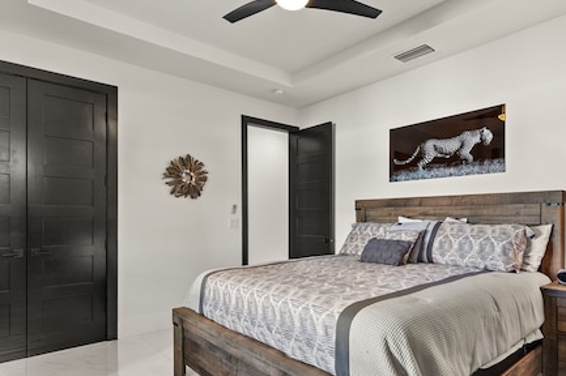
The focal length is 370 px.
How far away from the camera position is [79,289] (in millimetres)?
3550

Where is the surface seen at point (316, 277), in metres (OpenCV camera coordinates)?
(0.23, 0.60, 2.39)

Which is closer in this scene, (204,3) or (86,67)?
(204,3)

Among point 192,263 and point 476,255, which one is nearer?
point 476,255

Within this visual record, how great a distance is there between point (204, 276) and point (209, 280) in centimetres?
12

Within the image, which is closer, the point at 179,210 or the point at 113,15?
the point at 113,15

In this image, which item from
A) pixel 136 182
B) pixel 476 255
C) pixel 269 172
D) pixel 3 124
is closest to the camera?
pixel 476 255

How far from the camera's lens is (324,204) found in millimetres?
4772

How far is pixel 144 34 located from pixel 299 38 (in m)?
1.38

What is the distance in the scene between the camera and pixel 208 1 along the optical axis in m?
3.12

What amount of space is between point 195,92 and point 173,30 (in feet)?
2.92

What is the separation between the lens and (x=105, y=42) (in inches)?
139

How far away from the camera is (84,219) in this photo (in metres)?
3.63

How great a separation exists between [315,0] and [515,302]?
2231mm

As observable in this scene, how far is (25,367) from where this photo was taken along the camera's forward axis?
3.04m

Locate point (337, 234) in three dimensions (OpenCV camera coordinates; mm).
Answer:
(705, 598, 4608)

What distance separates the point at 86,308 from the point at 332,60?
3.46 meters

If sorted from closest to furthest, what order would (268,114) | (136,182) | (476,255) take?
(476,255) → (136,182) → (268,114)

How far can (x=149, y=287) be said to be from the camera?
12.9 ft

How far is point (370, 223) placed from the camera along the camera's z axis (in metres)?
3.77

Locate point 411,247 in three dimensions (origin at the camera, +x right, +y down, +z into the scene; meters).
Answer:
(1.08, 0.50, 3.00)

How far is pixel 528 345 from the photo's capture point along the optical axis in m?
2.21

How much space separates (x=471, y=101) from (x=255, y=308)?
276cm
